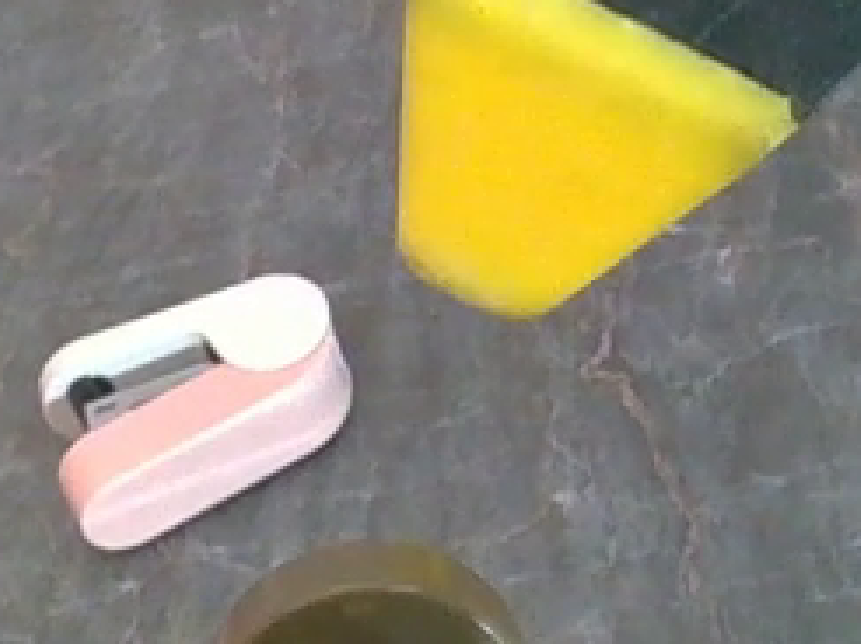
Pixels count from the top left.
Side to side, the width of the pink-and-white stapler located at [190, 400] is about 4 centimetres.
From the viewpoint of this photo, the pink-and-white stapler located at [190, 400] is 28 centimetres away.
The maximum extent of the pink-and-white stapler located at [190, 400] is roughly 6 centimetres.
